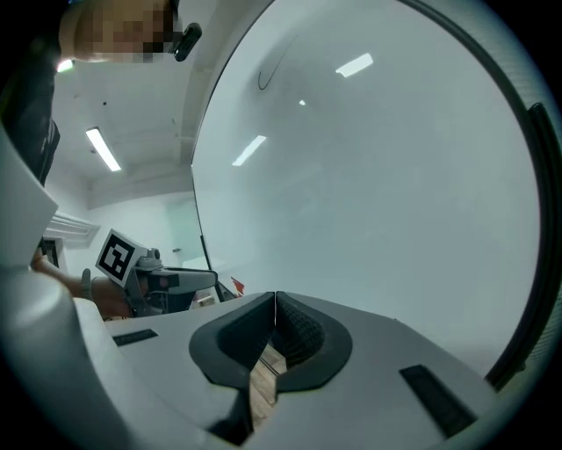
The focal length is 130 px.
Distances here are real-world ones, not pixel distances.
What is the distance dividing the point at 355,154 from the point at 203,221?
870mm

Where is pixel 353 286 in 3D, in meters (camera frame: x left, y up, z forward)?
(-0.090, -0.077, 0.143)

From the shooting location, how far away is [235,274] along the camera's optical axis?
468mm

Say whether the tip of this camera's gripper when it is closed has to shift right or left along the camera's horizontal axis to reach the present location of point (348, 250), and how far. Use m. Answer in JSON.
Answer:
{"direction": "right", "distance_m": 0.086}

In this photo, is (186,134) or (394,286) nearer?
(394,286)

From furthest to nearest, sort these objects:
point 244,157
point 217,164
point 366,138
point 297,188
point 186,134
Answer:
point 186,134 > point 217,164 > point 244,157 > point 297,188 > point 366,138

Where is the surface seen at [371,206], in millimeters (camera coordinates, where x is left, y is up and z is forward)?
(-92, 18, 117)

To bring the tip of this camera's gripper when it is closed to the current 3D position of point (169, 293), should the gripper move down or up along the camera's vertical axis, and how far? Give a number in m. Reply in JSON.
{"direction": "down", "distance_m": 0.051}

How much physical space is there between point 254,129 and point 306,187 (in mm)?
178

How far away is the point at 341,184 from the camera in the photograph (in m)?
0.137

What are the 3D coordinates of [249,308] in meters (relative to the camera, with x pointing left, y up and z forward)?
(0.018, -0.051, 0.071)

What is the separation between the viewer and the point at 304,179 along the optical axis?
173 mm

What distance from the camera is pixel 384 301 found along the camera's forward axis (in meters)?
0.115

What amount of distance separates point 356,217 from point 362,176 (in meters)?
0.044

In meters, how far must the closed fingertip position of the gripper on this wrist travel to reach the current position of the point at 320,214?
0.105

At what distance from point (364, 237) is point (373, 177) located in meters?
0.062

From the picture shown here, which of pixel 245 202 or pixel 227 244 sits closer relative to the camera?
pixel 245 202

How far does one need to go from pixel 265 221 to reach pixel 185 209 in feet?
12.291

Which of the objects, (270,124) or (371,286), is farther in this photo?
(270,124)

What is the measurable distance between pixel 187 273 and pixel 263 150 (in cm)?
24.3

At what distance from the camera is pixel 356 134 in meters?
0.112

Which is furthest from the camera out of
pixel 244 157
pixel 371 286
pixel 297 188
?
pixel 244 157

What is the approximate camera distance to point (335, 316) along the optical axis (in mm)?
59

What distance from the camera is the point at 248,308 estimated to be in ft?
0.229

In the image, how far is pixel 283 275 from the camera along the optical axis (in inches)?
9.65

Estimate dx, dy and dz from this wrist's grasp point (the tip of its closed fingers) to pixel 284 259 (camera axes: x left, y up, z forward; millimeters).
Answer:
(-15, -12, 127)

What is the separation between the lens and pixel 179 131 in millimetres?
2117
